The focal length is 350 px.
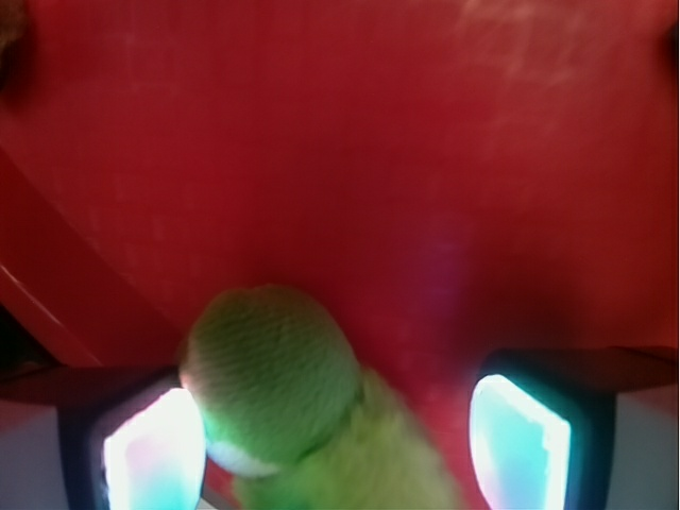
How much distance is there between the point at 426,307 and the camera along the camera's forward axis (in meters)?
0.076

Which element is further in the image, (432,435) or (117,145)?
(432,435)

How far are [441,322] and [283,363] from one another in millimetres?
36

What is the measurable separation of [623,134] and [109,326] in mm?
112

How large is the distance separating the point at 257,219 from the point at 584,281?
2.69 inches

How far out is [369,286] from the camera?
0.076 meters

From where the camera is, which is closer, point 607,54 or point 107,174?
point 607,54

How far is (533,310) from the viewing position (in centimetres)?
7.3

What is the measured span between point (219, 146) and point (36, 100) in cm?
4.2

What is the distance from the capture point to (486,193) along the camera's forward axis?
2.54 inches

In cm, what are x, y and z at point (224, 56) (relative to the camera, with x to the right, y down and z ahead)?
(-1.7, -3.6, 6.1)

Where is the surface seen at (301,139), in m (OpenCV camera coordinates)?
(-0.004, -0.022, 0.065)

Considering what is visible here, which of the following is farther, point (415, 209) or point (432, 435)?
point (432, 435)

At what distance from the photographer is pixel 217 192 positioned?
0.072m

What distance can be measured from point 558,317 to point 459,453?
0.048 m

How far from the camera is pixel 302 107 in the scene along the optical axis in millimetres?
63

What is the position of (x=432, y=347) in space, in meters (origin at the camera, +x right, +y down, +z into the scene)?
(0.025, 0.020, 0.080)

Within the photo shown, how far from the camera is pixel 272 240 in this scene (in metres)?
0.075

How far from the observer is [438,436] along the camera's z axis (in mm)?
92

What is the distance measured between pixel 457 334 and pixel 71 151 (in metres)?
0.094

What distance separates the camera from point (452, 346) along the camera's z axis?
0.260 ft
